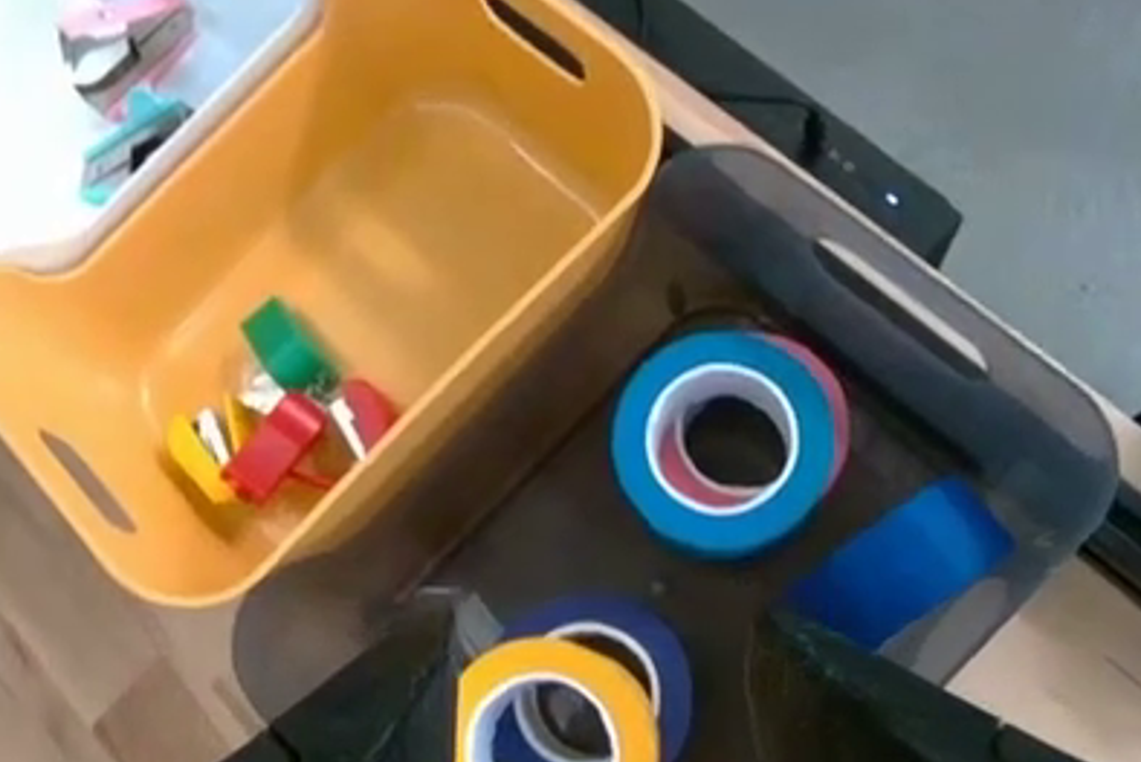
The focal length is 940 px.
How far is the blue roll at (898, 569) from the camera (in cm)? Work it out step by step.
Actual size ≈ 2.7 cm
Opposite edges: (868, 527), (932, 616)
Size in the image = √((932 − 868)² + (616 − 527)²) = 110 px
Depth = focal length × actual size / size in the image = 940 × 2.7 / 110 = 23.1 cm
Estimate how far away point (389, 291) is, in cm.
34.5
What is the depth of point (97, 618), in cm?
34.4
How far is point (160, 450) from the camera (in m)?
0.340
